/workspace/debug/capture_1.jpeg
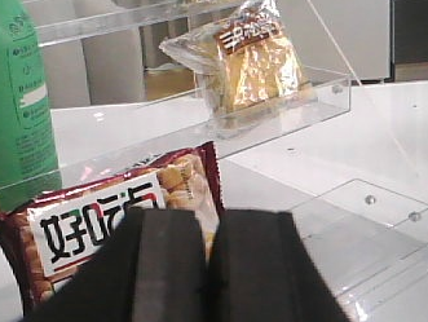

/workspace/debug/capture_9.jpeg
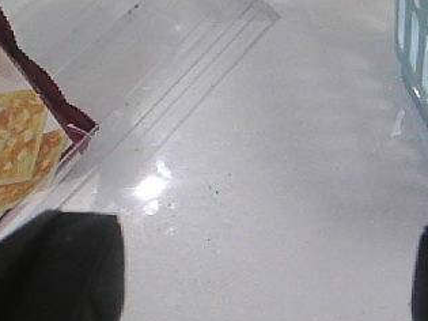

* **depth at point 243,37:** 48.5 cm.
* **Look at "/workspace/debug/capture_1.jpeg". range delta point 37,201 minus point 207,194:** -5.3 cm.
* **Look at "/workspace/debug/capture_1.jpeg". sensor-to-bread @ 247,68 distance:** 48.6 cm.
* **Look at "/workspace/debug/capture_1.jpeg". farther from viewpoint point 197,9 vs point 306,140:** Point 306,140.
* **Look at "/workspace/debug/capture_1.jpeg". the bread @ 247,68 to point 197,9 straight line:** 6.5 cm.
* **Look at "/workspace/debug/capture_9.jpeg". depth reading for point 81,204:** 42.6 cm.
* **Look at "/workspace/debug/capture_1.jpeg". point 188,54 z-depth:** 48.3 cm.
